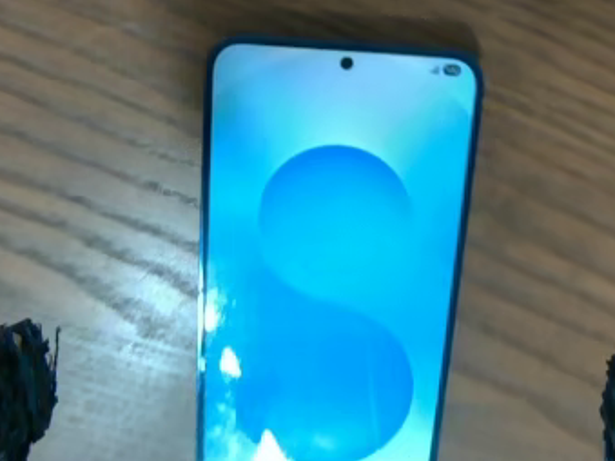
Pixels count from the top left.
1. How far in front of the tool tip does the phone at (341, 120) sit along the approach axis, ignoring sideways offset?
Roughly 3 inches.
